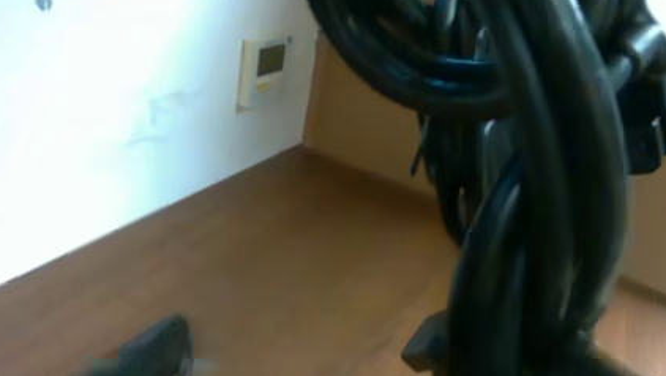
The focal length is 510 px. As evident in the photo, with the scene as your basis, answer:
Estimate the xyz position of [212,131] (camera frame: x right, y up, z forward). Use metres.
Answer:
(-0.202, 0.096, 0.882)

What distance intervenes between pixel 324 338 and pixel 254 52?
495 mm

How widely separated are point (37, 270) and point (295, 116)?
577 mm

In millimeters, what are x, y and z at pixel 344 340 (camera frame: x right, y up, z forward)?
(16, -191, 656)

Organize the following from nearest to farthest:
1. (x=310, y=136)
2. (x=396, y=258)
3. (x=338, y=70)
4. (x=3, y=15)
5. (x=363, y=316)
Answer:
(x=3, y=15) < (x=363, y=316) < (x=396, y=258) < (x=338, y=70) < (x=310, y=136)

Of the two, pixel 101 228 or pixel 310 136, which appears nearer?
pixel 101 228

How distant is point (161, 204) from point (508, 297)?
2.666ft

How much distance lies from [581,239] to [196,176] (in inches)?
33.45

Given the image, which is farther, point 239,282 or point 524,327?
point 239,282

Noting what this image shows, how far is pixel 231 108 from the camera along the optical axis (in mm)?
904

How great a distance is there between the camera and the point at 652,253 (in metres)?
0.850

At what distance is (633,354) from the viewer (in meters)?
0.710

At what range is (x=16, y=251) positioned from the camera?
2.139ft

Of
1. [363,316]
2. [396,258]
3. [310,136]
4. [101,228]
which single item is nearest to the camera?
[363,316]

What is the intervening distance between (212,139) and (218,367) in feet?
1.370

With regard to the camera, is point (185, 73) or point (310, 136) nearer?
point (185, 73)

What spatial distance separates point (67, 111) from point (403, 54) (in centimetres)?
62.8

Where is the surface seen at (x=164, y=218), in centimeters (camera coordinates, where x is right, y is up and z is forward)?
(-26.1, -4.7, 82.6)

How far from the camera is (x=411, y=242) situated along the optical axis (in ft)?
2.899

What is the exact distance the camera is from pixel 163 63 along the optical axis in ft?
2.408

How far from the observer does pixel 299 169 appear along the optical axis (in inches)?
41.48

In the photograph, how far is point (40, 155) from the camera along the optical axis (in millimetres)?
630

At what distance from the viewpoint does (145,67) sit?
0.710 metres
